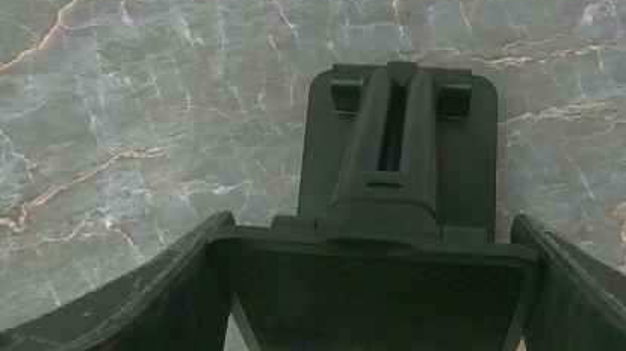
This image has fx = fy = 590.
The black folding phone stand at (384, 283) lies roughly 2.4 centimeters from the fingertips.
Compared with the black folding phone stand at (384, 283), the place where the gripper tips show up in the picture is higher.
